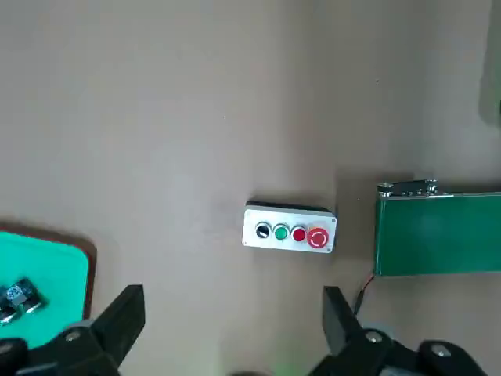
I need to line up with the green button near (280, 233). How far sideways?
5.4 cm to the right
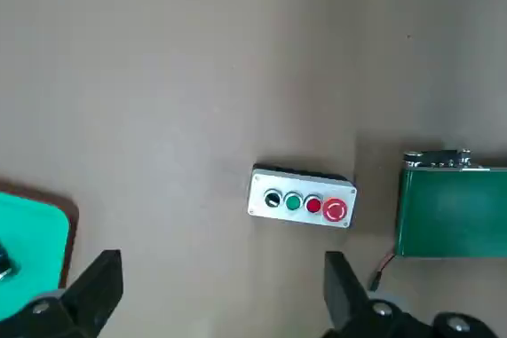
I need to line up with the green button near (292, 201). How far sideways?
7.9 cm to the right
